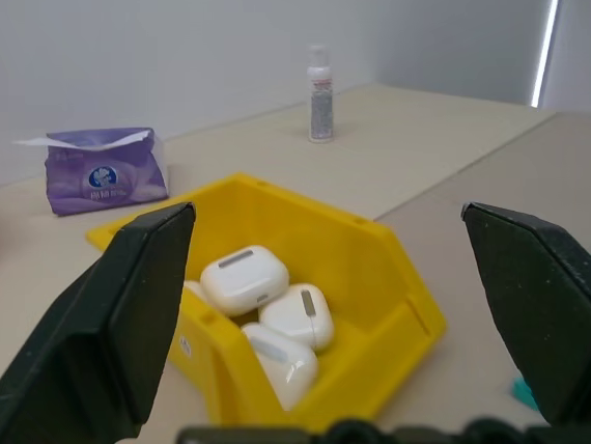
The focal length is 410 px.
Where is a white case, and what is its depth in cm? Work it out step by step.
Location: (241, 282)
Edge pixels: (209, 297), (282, 262)
Span in pixels = √((282 − 209)² + (297 − 262)²) = 81 px
Physical span ≈ 5.0 cm
Distance from the camera = focal length × physical span ÷ span in pixels = 410 × 5.0 ÷ 81 = 25.3 cm
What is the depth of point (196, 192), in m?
0.296
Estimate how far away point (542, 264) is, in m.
0.073
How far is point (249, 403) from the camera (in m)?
0.151
